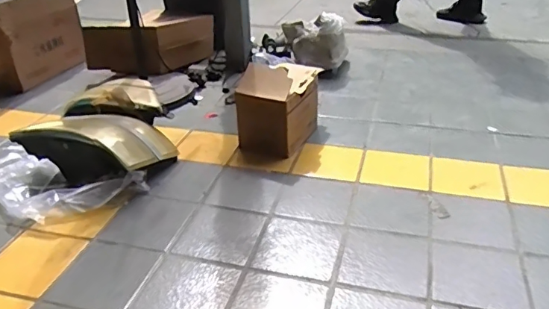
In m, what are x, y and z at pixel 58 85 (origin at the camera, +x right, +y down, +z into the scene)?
(-0.892, -0.285, 1.993)

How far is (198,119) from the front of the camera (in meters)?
1.726

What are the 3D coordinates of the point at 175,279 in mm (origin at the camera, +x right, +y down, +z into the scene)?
(-225, 284, 1096)

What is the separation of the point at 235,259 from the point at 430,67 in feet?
4.417

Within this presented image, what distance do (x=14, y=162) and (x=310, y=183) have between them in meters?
0.926

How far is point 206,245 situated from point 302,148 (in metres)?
0.504

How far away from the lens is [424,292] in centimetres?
104.8

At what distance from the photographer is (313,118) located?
1639 mm

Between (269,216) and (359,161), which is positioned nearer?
(269,216)

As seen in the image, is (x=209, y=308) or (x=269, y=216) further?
(x=269, y=216)

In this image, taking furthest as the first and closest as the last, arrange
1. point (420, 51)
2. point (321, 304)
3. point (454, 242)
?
point (420, 51) > point (454, 242) > point (321, 304)

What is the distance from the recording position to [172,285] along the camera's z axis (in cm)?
107.8

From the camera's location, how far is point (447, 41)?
7.514 feet

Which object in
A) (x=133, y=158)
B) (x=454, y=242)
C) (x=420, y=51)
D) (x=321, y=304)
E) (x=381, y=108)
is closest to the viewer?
(x=321, y=304)

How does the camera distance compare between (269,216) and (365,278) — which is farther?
(269,216)

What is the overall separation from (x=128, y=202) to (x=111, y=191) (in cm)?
5.5

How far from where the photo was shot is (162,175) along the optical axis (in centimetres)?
142.3

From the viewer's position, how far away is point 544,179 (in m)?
1.371

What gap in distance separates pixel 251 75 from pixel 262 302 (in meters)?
0.697

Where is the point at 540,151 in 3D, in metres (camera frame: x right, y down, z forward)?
(0.830, -0.008, 1.506)

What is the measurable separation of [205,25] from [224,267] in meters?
1.280

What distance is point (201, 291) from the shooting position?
1072 millimetres

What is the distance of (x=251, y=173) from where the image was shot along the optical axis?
144.6cm
